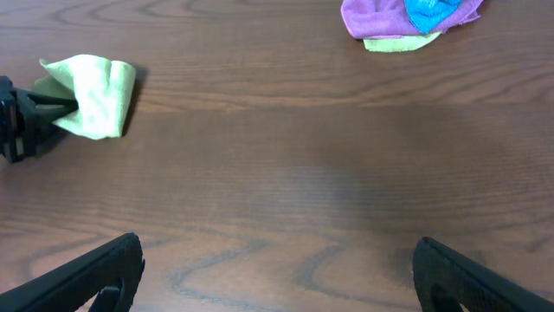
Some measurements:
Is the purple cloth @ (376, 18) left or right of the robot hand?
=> Right
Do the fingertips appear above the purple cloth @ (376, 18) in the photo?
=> No
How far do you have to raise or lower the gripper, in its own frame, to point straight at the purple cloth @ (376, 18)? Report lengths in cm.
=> Up: 8.2cm
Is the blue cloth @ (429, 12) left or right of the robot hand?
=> Right
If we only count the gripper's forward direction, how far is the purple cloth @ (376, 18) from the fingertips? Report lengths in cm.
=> 36.0cm
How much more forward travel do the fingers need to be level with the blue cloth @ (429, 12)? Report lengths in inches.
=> 13.1in
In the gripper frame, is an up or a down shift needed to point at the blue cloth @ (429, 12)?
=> Up
